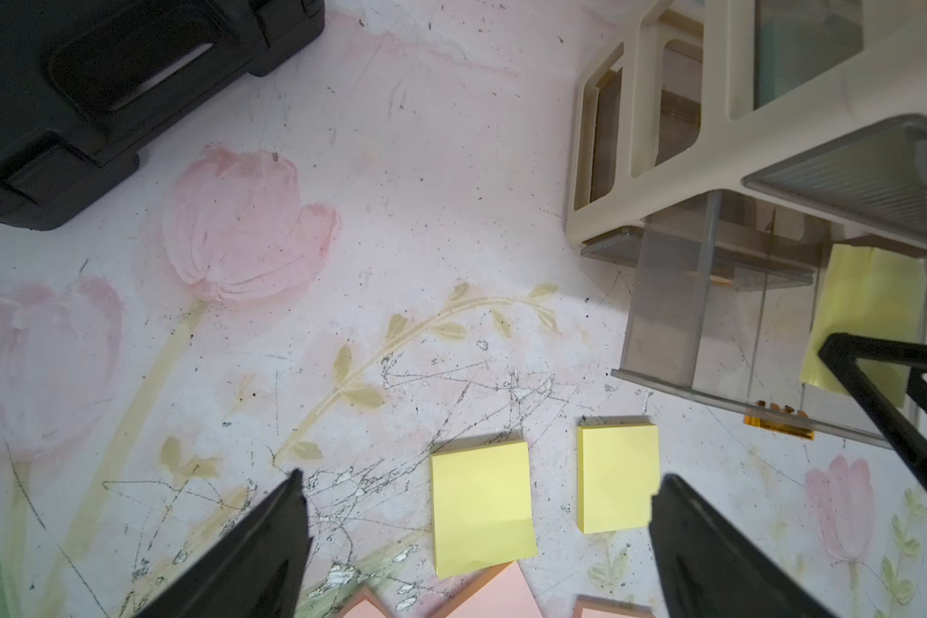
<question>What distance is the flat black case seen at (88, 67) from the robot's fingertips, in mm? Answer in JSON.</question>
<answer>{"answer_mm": 307}</answer>
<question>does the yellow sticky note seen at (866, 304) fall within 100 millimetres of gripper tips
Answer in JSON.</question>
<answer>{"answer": false}</answer>
